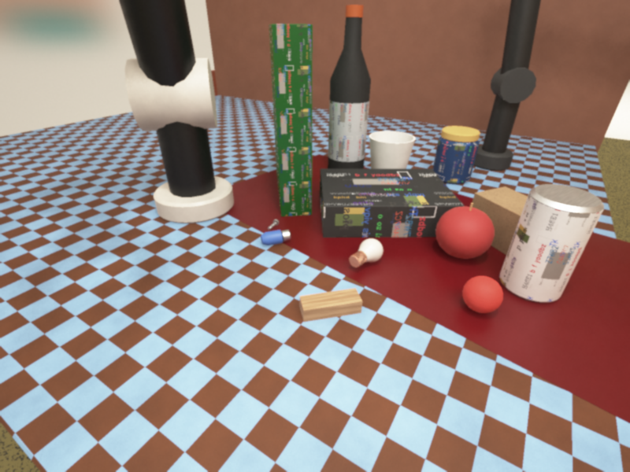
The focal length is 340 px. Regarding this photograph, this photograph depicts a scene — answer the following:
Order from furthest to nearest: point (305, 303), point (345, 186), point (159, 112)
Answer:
point (345, 186) > point (159, 112) > point (305, 303)

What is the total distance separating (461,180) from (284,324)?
1.639 ft

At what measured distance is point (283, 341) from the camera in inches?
13.57

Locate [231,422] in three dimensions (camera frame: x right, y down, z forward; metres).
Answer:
(-0.067, 0.148, 0.274)

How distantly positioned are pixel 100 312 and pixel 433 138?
0.915 m

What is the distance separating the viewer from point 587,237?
34.9 cm

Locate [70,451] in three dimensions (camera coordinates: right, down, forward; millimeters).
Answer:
(-180, 159, 254)

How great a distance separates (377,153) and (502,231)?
0.264m

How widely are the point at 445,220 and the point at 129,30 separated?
0.459 m

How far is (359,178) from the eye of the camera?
0.578 m

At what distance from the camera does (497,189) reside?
0.514 meters

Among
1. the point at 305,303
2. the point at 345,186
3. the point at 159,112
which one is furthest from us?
the point at 345,186

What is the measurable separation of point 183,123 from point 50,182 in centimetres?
39.8

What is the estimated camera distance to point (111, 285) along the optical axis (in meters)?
0.416

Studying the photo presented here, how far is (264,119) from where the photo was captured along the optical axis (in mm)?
1164

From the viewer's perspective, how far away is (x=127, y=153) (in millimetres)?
851

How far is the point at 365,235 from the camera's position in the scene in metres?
0.513

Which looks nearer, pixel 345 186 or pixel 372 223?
pixel 372 223

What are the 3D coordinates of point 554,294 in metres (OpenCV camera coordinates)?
(0.267, 0.065, 0.384)

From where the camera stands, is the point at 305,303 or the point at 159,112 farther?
the point at 159,112

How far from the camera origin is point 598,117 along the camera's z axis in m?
0.904

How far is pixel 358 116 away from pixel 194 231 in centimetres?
36.2
